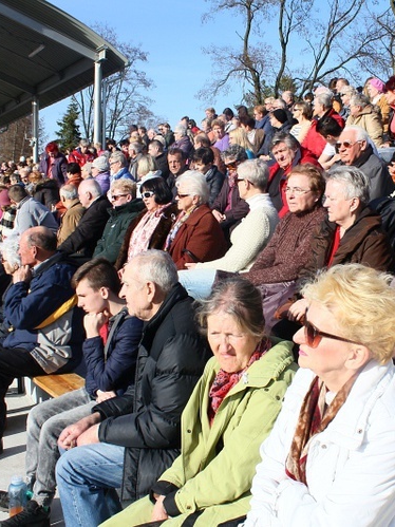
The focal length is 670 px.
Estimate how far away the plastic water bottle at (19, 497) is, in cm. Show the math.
Edge pixels: (18, 476), (18, 514)
Actual size ≈ 20.7 cm
Size in pixels = 514 - 476 = 38 px
Distance = focal length * actual size / size in pixels = 670 * 20.7 / 38 = 365.0 cm
